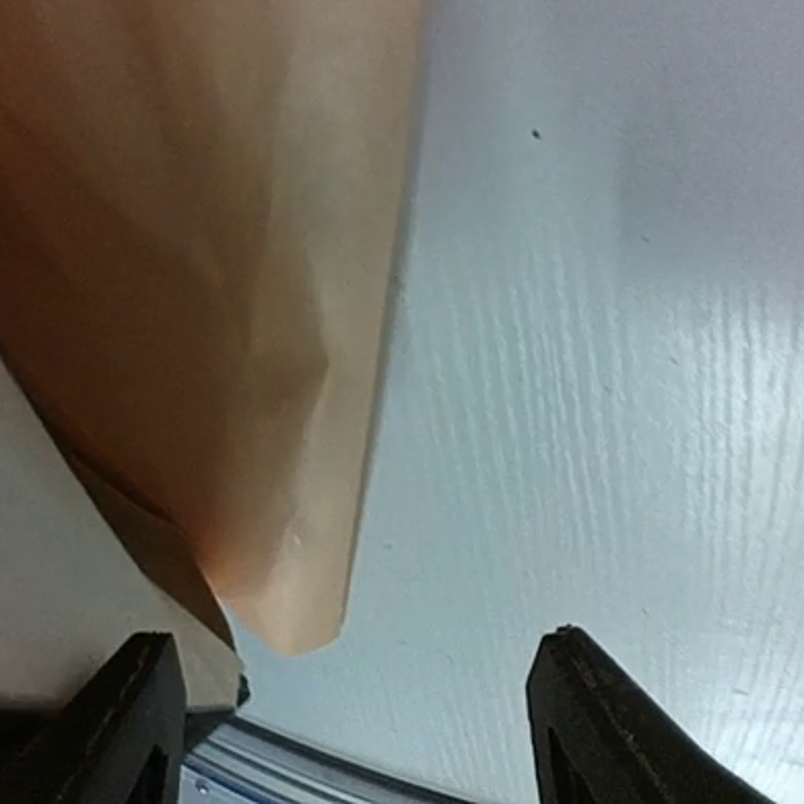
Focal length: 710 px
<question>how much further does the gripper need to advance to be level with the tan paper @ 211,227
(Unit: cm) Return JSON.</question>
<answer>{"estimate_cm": 13}</answer>
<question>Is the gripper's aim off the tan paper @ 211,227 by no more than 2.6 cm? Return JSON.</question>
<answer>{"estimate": false}</answer>
